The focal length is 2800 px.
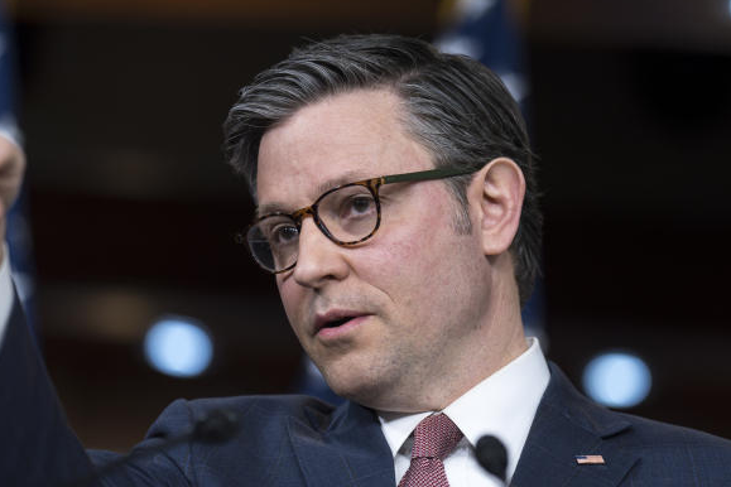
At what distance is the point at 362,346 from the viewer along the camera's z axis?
3.19 meters

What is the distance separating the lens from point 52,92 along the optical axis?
38.9 ft

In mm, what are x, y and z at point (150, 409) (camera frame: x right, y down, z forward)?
(-1036, 801, 13495)

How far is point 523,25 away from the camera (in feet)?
26.6

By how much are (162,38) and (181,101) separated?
3.26 feet

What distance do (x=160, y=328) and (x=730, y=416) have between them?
2812 mm

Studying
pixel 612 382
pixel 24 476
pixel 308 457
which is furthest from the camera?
pixel 612 382

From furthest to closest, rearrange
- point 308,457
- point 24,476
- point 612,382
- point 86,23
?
point 612,382, point 86,23, point 308,457, point 24,476

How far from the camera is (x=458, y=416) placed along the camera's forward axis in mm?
3270

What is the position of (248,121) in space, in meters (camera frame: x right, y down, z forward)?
(-0.15, -0.15, 3.49)

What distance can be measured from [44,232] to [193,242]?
2.46ft

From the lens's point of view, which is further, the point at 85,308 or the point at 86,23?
the point at 85,308

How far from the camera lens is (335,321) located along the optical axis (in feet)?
10.5

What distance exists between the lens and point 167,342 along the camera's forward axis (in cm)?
1347

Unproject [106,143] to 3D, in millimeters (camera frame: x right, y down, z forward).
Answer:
(-1181, -458, 12780)

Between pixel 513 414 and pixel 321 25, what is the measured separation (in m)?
5.95

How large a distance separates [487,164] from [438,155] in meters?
0.13

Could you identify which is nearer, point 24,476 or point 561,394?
point 24,476

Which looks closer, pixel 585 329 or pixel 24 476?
pixel 24 476

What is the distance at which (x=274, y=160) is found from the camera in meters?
3.35

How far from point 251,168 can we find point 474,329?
17.8 inches

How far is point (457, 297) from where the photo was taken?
10.9ft

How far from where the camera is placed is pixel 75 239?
13.4 meters
